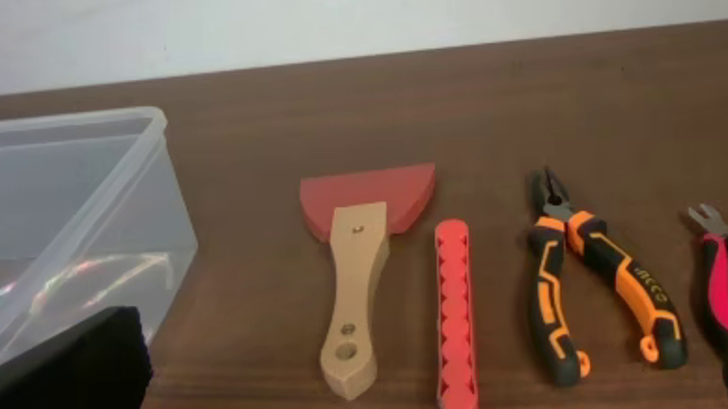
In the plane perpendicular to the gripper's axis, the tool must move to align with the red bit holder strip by twelve millimetres to the right and one hundred forty-five millimetres down.
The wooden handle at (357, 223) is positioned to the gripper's left.
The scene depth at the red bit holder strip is two hundred fifty-eight millimetres.
